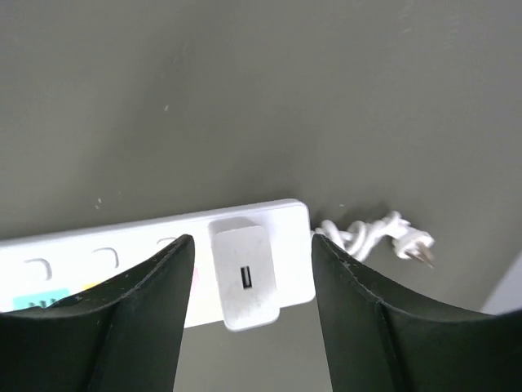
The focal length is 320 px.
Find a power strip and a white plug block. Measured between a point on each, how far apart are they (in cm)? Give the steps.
Power strip: pixel (44, 269), depth ≈ 20.2 cm
White plug block: pixel (241, 249), depth ≈ 16.8 cm
Offset in the image plane ≈ 13.0 cm
Depth offset = 20.2 − 16.8 = 3.4 cm
Distance = √(offset in the image plane² + depth offset²) = √(13.0² + 3.4²) = 13.4 cm
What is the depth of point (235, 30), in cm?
23.9
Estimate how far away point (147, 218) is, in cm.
24.1
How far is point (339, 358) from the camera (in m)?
0.098
